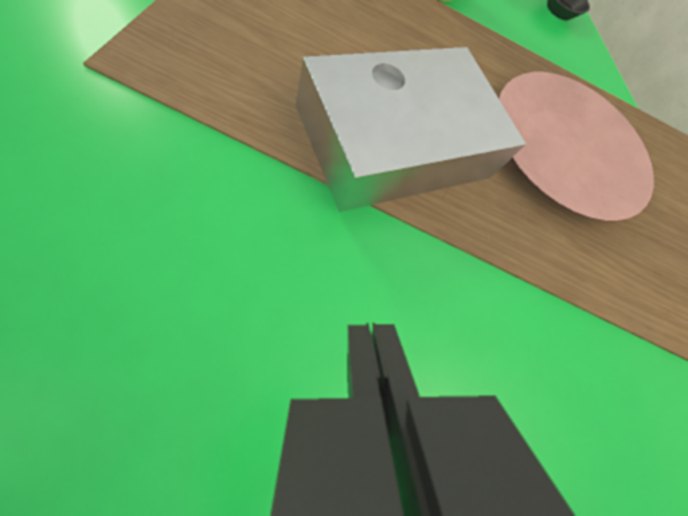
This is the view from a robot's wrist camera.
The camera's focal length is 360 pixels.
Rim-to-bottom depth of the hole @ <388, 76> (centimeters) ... 0.6
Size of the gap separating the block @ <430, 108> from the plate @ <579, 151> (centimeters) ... 1.4
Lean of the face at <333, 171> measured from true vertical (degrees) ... 0
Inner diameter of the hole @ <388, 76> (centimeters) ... 2.5
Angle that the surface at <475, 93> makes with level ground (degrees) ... 0
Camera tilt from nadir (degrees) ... 26
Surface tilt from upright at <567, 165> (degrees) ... 90
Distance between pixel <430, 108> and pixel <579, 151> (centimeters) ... 18.4
